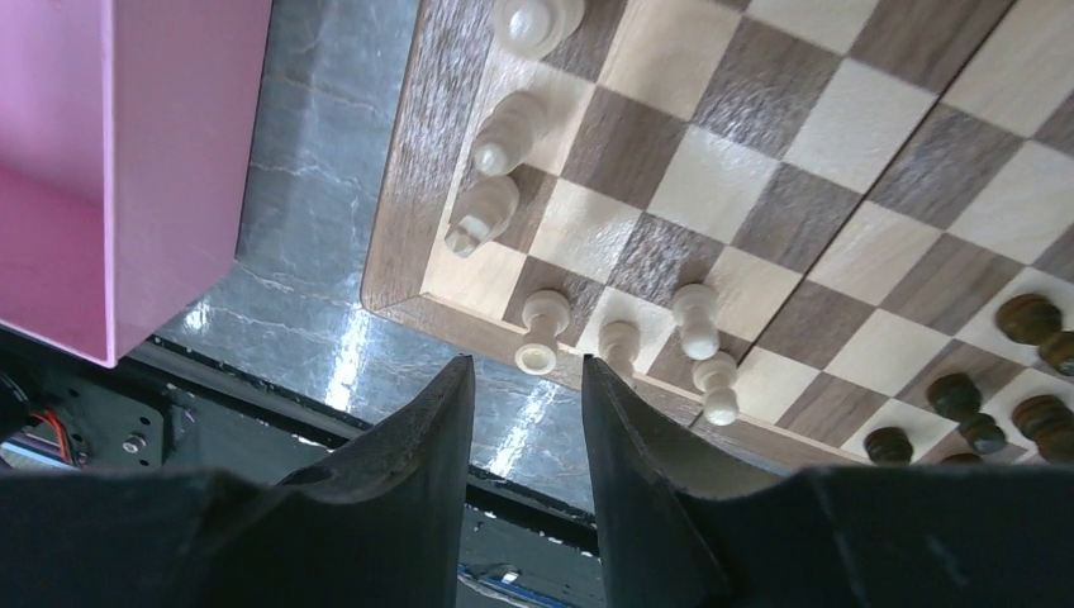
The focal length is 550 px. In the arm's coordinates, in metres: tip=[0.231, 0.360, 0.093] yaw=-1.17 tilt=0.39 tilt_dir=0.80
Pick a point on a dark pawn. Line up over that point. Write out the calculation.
Dark pawn: pixel (889, 449)
Spot straight below the gripper: (551, 278)
Error right in the image: about 0.131 m
Error up in the image: about -0.061 m
Image right, in the arm's axes = (cos(yaw), sin(yaw)) = (cos(-1.17), sin(-1.17)) = (0.390, -0.921)
Image up, in the arm's axes = (-sin(yaw), cos(yaw)) = (0.921, 0.390)
Move = error right * image right + error up * image up = 0.131 * (0.390, -0.921) + (-0.061) * (0.921, 0.390) = (-0.005, -0.144) m
New position = tip + move = (0.231, 0.360) + (-0.005, -0.144) = (0.226, 0.216) m
Distance to move = sqrt((-0.005)^2 + (-0.144)^2) = 0.144 m
Lined up before the move (within 0.02 m)? 0.144 >= 0.02, so no
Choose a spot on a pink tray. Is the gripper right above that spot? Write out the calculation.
Pink tray: pixel (132, 72)
Spot straight below the gripper: (551, 278)
Error right in the image: about -0.101 m
Error up in the image: about 0.073 m
Image right, in the arm's axes = (cos(yaw), sin(yaw)) = (cos(-1.17), sin(-1.17)) = (0.390, -0.921)
Image up, in the arm's axes = (-sin(yaw), cos(yaw)) = (0.921, 0.390)
Move = error right * image right + error up * image up = -0.101 * (0.390, -0.921) + 0.073 * (0.921, 0.390) = (0.028, 0.121) m
New position = tip + move = (0.231, 0.360) + (0.028, 0.121) = (0.259, 0.481) m
Distance to move = sqrt(0.028^2 + 0.121^2) = 0.124 m
Lined up (within 0.02 m)? 0.124 >= 0.02, so no
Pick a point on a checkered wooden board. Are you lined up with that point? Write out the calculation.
Checkered wooden board: pixel (807, 152)
Spot straight below the gripper: (551, 278)
Error right in the image: about 0.075 m
Error up in the image: about 0.050 m
Image right, in the arm's axes = (cos(yaw), sin(yaw)) = (cos(-1.17), sin(-1.17)) = (0.390, -0.921)
Image up, in the arm's axes = (-sin(yaw), cos(yaw)) = (0.921, 0.390)
Move = error right * image right + error up * image up = 0.075 * (0.390, -0.921) + 0.050 * (0.921, 0.390) = (0.075, -0.050) m
New position = tip + move = (0.231, 0.360) + (0.075, -0.050) = (0.306, 0.310) m
Distance to move = sqrt(0.075^2 + (-0.050)^2) = 0.090 m
Lined up (within 0.02 m)? 0.090 >= 0.02, so no
